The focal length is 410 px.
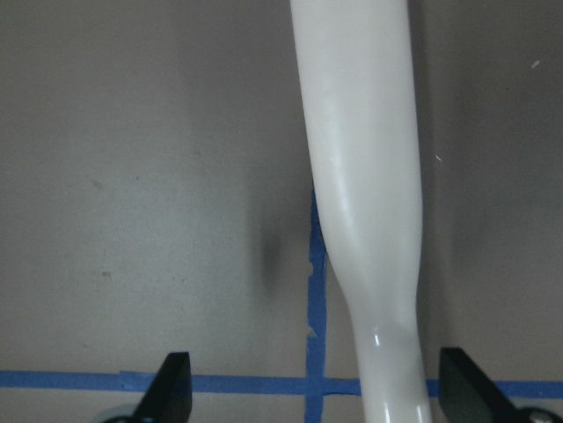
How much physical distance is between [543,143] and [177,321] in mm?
199

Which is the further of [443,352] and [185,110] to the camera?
[185,110]

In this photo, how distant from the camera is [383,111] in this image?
0.470 ft

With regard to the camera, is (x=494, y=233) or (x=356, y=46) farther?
(x=494, y=233)

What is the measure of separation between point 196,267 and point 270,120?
8.1 cm

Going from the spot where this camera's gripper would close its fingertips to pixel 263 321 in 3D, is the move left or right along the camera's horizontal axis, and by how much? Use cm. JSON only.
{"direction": "left", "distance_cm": 2.3}

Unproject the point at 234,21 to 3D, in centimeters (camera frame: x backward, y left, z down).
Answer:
(-18.5, 2.4, -8.5)

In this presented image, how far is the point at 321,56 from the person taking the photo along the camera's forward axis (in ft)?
0.45

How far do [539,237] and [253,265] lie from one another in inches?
5.56

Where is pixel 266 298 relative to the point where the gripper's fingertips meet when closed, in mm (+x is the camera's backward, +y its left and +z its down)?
(-45, 21, -15)

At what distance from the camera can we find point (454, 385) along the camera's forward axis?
0.13 meters

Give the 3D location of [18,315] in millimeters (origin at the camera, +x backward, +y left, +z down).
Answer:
(-208, 138, 55)

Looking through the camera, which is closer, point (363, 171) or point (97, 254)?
point (363, 171)

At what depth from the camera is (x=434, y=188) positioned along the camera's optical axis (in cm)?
19.6

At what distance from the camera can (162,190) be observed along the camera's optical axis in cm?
19.8

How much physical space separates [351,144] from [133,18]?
0.397ft

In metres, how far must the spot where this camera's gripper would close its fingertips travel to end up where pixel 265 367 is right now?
0.06

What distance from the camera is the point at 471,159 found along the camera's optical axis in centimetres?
19.4

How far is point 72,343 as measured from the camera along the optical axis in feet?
0.69

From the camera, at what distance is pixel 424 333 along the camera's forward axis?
207mm

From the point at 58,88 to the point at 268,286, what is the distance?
0.452ft

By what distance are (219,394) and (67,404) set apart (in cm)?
8.2

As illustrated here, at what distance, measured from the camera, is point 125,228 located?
0.20 m

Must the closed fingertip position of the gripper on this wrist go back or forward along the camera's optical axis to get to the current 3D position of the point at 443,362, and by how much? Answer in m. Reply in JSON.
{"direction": "back", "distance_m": 0.018}

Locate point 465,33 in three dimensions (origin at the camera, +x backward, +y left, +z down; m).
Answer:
(-0.185, -0.082, -0.080)
